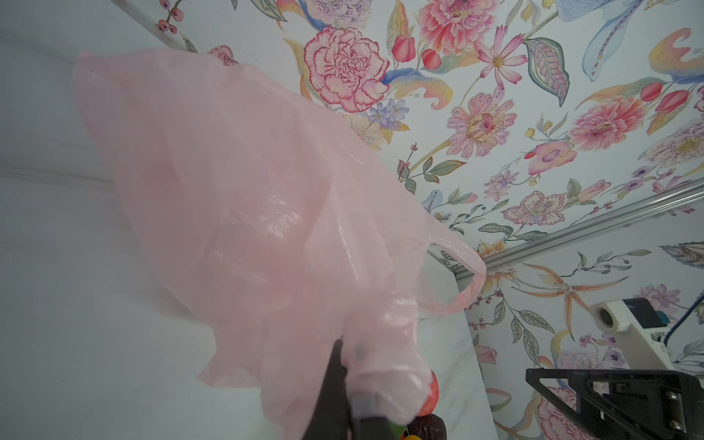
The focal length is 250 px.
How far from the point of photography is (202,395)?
22.8cm

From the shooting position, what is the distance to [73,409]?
17.4 centimetres

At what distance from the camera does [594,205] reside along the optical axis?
67.4cm

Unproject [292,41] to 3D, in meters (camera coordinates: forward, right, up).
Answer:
(0.413, -0.094, 0.270)

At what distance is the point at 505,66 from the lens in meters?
0.443

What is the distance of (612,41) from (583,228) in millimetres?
502

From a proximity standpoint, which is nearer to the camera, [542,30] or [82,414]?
[82,414]

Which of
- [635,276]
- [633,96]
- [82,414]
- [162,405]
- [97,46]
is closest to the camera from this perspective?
[82,414]

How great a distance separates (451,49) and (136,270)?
52.7cm

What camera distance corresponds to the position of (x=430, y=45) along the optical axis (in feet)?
1.377

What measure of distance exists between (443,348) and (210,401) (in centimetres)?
52.7

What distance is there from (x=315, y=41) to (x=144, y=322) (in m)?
0.428

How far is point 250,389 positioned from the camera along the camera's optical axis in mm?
257

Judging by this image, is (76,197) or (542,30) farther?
(542,30)

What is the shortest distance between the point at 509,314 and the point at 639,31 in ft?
2.236

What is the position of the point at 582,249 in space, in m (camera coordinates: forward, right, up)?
(0.718, 0.682, -0.096)

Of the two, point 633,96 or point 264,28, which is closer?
point 264,28

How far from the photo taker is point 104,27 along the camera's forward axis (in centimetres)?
30.9

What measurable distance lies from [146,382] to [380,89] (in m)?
0.499

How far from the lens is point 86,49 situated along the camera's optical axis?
0.282 m

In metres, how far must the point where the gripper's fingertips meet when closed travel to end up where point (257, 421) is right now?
0.234

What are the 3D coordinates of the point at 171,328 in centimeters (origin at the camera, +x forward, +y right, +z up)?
(23.2, -16.6, -10.0)

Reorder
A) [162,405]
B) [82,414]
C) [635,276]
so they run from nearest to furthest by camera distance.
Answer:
[82,414] → [162,405] → [635,276]

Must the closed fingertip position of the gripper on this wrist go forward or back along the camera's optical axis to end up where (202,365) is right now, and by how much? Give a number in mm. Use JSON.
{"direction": "forward", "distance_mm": 143}

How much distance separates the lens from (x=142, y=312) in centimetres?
22.2

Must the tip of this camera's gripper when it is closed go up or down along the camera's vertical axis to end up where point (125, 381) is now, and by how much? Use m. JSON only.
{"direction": "down", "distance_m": 0.074}

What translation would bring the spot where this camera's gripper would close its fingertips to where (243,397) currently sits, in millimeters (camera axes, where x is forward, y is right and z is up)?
(156, -106, -123)
